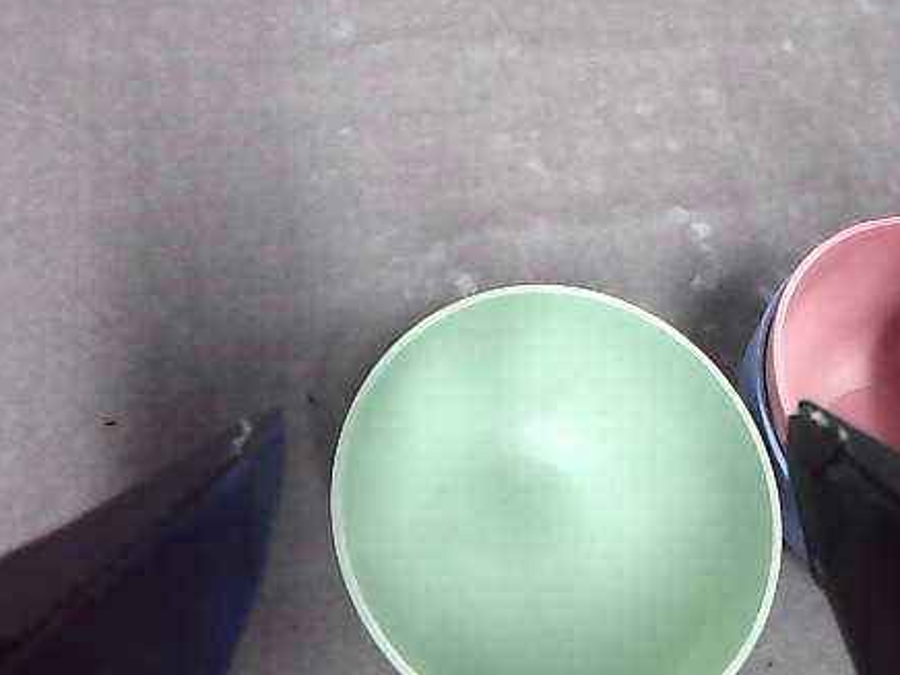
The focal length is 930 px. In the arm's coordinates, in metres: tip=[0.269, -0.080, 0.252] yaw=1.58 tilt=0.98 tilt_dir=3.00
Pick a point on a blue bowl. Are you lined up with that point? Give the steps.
Blue bowl: at (752, 378)
Spot straight below the gripper: (419, 671)
Offset right in the image ~ 0.121 m
Offset up in the image ~ 0.108 m
Image right, in the arm's axes = (cos(yaw), sin(yaw)) = (cos(1.58), sin(1.58)) = (-0.009, 1.000)
Image up, in the arm's axes = (-sin(yaw), cos(yaw)) = (-1.000, -0.009)
Move = offset right * image right + offset up * image up = 0.121 * (-0.009, 1.000) + 0.108 * (-1.000, -0.009) = (-0.109, 0.120) m
Target = tip + move = (0.269, -0.080) + (-0.109, 0.120) = (0.160, 0.040) m
Distance to move = sqrt((-0.109)**2 + 0.120**2) = 0.162 m
Lined up (within 0.02 m)? 0.162 >= 0.02, so no
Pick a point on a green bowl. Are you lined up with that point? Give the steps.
Green bowl: at (558, 525)
Spot straight below the gripper: (419, 671)
Offset right in the image ~ 0.057 m
Offset up in the image ~ 0.065 m
Image right, in the arm's axes = (cos(yaw), sin(yaw)) = (cos(1.58), sin(1.58)) = (-0.009, 1.000)
Image up, in the arm's axes = (-sin(yaw), cos(yaw)) = (-1.000, -0.009)
Move = offset right * image right + offset up * image up = 0.057 * (-0.009, 1.000) + 0.065 * (-1.000, -0.009) = (-0.066, 0.056) m
Target = tip + move = (0.269, -0.080) + (-0.066, 0.056) = (0.203, -0.024) m
Distance to move = sqrt((-0.066)**2 + 0.056**2) = 0.087 m
Lined up (within 0.02 m)? 0.087 >= 0.02, so no
